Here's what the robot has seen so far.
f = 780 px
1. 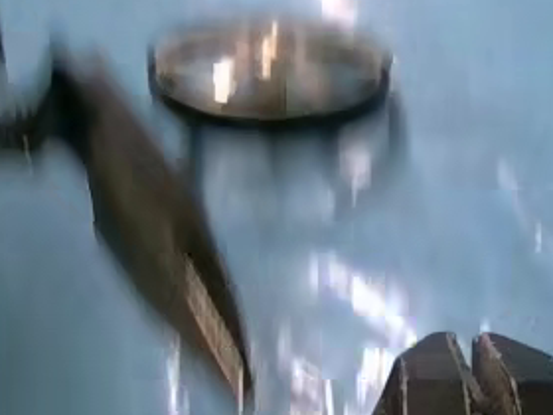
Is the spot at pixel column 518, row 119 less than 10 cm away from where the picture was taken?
nope
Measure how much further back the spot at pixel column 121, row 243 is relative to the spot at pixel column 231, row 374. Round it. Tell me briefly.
2 cm more distance.
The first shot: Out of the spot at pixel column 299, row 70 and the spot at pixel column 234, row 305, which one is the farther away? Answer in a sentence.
The spot at pixel column 299, row 70 lies farther out.
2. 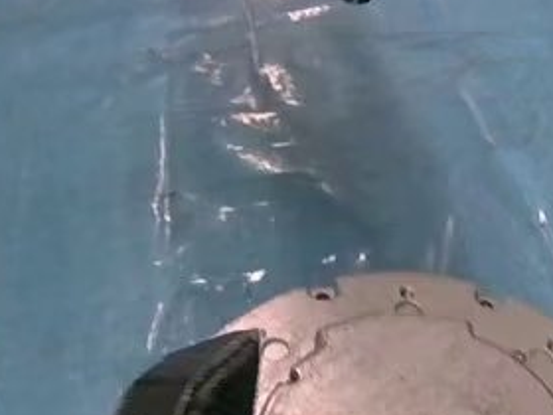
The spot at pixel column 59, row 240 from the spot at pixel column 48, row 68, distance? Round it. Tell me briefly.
Roughly 9 cm in a straight line.
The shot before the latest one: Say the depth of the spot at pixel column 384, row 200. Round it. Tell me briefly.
25 cm from the camera.
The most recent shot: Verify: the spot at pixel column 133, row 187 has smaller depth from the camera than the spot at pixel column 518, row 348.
nope
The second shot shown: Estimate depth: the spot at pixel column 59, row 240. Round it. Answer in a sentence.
The spot at pixel column 59, row 240 sits about 24 cm away.
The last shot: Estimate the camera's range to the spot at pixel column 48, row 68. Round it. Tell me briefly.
30 cm.
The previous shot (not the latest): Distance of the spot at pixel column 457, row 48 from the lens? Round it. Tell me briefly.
Roughly 31 cm from the viewpoint.
